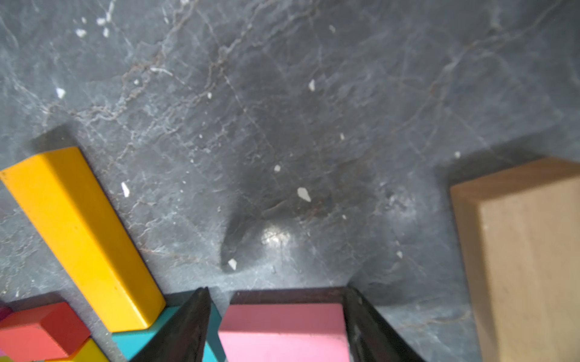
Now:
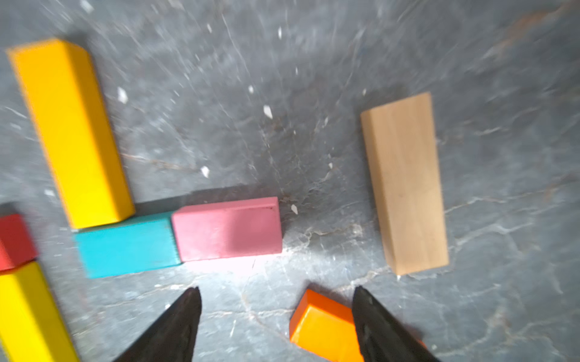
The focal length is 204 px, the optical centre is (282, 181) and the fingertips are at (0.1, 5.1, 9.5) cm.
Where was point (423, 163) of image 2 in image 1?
[577, 277]
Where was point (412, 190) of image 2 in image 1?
[548, 311]
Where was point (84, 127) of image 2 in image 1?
[91, 243]
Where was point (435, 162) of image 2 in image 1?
out of view
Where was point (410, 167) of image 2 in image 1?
[549, 281]
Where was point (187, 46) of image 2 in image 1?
[185, 124]
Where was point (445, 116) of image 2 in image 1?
out of view
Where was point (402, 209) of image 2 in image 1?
[527, 333]
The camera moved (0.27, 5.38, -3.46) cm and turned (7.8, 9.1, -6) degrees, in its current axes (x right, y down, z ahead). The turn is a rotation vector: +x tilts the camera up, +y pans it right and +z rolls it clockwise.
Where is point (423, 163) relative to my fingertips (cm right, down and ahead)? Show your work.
In image 1: (577, 277)
Lens distortion: small
Corrected for the turn = (577, 277) rotated by (-7.8, -9.1, 6) degrees = (501, 318)
Disparity in y = 318 - 163 = 155 px
Pixels from centre = 318 - 181 = 137 px
Depth = (focal length * move down - pixels from centre * move ahead) / disparity = (204 * 5.38 - 137 * (-3.46)) / 155 = (1097.52 - (-474.02)) / 155 = 1571.54 / 155 = 10.1 cm
Right of the camera: about 7.1 cm
Down from the camera: about -0.8 cm
From the fingertips = (right, down, depth) - fingertips = (7.1, -0.8, 10.1) - (0.1, 5.1, 9.5) = (7.0, -5.9, 0.6) cm
If I closed now, would that point be between the fingertips? no
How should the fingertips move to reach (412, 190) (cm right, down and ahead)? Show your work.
In image 1: (548, 311)
Lens distortion: small
Corrected for the turn = (548, 311) rotated by (-7.8, -9.1, 6) degrees = (481, 351)
Disparity in y = 351 - 190 = 161 px
Pixels from centre = 351 - 181 = 170 px
Depth = (focal length * move down - pixels from centre * move ahead) / disparity = (204 * 5.38 - 170 * (-3.46)) / 161 = (1097.52 - (-588.2)) / 161 = 1685.72 / 161 = 10.5 cm
Right of the camera = (x - centre x) * depth / focal length = (412 - 282) * 10.5 / 204 = 6.7 cm
Down from the camera = (y - centre y) * depth / focal length = (190 - 181) * 10.5 / 204 = 0.5 cm
From the fingertips = (right, down, depth) - fingertips = (6.7, 0.5, 10.5) - (0.1, 5.1, 9.5) = (6.6, -4.6, 1.0) cm
If I closed now, would that point be between the fingertips? no
